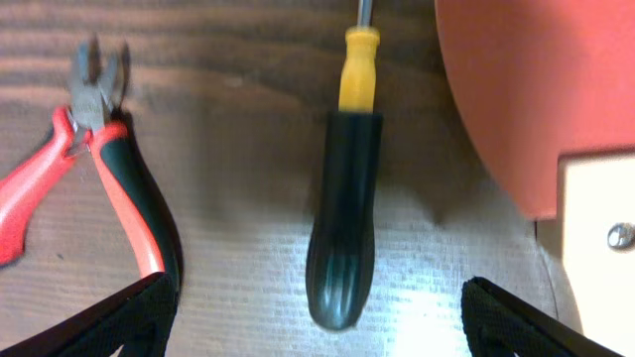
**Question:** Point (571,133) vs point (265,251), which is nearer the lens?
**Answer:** Point (571,133)

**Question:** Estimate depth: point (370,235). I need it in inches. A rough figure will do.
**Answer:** 5 inches

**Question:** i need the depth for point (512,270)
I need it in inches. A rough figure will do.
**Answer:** 5 inches

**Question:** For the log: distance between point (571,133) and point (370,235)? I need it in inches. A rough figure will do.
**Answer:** 3 inches

